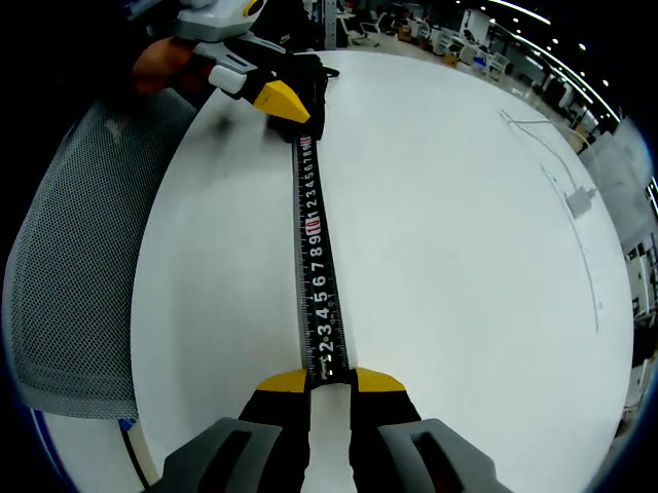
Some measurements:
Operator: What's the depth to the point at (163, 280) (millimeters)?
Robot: ~141 millimeters.
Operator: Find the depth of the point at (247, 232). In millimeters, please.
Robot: ~158 millimeters.
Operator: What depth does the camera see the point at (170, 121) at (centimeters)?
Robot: ~21.7 centimeters.
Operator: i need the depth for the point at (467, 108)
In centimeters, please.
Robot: ~25.5 centimeters.
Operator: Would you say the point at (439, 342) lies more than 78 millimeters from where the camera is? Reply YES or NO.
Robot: YES.
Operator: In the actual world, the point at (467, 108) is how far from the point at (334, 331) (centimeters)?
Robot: ~41.2 centimeters.
